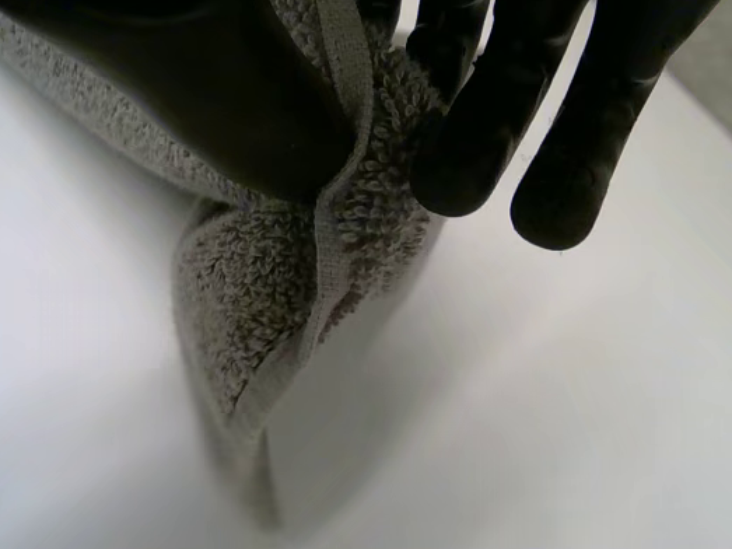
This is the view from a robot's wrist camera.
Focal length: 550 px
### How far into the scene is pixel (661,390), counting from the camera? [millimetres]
354

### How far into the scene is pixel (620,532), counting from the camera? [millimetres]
299

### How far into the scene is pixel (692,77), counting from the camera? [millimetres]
630

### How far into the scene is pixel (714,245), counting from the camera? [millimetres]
479

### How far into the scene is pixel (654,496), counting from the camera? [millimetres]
313

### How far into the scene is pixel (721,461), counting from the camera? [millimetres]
341

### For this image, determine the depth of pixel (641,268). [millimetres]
418

